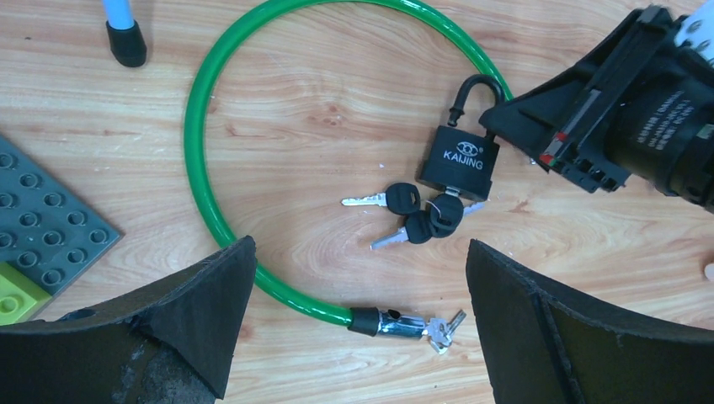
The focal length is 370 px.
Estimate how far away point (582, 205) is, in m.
0.365
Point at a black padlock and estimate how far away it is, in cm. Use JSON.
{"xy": [457, 167], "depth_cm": 28.3}
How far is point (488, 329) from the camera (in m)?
0.122
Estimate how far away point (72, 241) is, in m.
0.217
